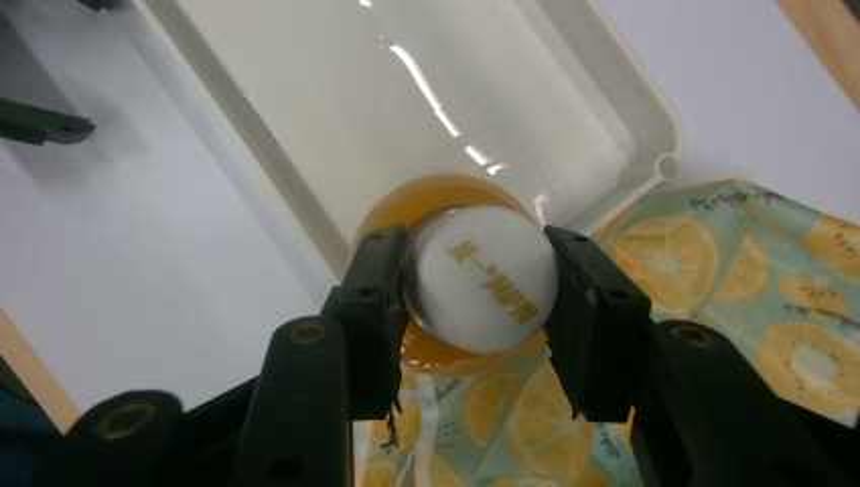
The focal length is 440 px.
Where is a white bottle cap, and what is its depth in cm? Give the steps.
Location: (481, 274)
Edges: (406, 280), (556, 280)
Size in the image = 556 - 406 = 150 px
True size ~ 3.2 cm
Distance = focal length * true size / size in the image = 440 * 3.2 / 150 = 9.4 cm
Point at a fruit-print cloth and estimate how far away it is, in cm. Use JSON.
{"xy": [741, 260], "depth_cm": 23.3}
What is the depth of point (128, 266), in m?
0.241
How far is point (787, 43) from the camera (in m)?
0.300
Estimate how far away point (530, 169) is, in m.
0.267
